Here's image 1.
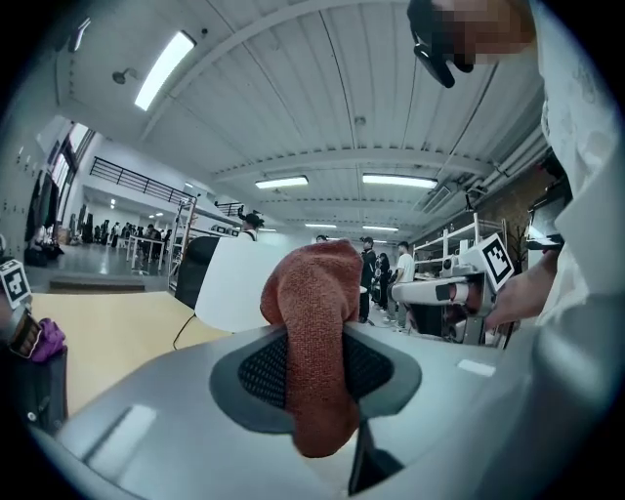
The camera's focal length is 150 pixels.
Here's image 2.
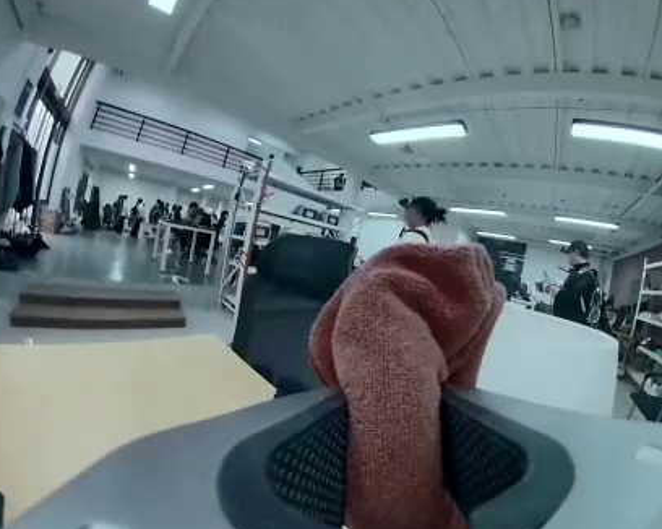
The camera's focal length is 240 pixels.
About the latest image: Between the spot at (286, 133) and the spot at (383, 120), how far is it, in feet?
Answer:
~5.0 ft
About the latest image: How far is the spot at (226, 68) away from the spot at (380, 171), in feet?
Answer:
~10.4 ft
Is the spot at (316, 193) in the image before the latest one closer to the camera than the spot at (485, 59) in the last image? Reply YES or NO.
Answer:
NO
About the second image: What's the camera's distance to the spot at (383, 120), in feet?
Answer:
~9.3 ft
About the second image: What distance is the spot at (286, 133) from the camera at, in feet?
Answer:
~11.6 ft
